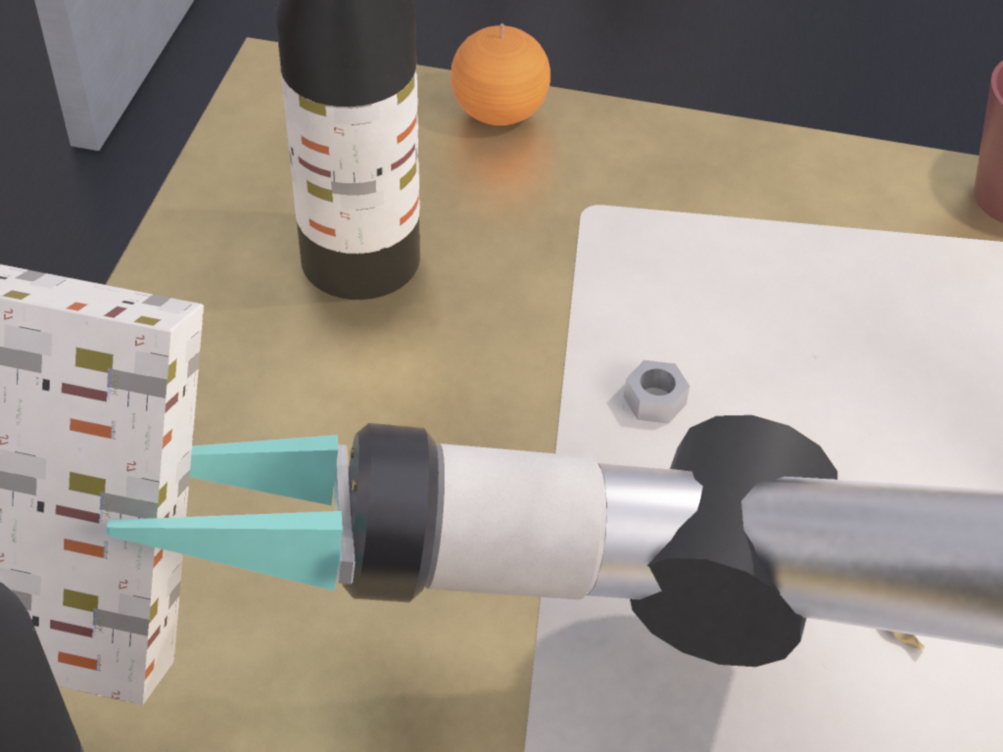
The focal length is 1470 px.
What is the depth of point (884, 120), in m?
2.178
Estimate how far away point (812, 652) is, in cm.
75.4
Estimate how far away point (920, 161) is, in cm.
101.5
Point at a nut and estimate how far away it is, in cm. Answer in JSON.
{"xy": [657, 379], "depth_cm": 86.4}
